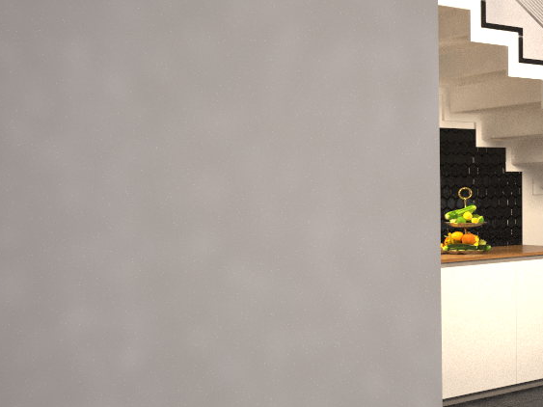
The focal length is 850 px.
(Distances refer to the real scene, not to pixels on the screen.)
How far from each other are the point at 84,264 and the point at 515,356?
5.27 meters

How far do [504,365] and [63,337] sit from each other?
17.1ft

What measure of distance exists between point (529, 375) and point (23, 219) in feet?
17.7

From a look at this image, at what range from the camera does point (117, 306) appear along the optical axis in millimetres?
317

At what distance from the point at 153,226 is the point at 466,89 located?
216 inches

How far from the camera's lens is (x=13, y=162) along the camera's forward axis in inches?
11.8

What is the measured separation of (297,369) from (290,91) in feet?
0.38

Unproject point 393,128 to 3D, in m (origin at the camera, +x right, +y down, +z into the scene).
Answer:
(0.05, -0.03, 0.38)

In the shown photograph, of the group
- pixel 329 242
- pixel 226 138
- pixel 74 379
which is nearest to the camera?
pixel 74 379

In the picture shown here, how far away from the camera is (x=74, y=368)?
0.31m

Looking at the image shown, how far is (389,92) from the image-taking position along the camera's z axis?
0.38 metres

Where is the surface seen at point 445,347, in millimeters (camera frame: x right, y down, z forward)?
(1023, 850, 4933)

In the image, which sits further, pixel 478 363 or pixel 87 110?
pixel 478 363

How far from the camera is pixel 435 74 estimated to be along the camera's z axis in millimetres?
394

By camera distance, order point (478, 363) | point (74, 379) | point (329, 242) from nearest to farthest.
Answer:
point (74, 379) < point (329, 242) < point (478, 363)

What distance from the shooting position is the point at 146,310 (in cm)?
32

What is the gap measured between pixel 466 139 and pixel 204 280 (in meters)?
5.67

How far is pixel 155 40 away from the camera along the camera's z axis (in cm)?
32

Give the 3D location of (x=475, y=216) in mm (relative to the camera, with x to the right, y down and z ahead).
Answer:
(1307, 80, 5378)

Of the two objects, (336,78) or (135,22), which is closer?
(135,22)

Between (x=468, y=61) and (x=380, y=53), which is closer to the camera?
(x=380, y=53)

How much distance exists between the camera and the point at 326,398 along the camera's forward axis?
1.19 ft

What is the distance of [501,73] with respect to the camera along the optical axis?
507 cm
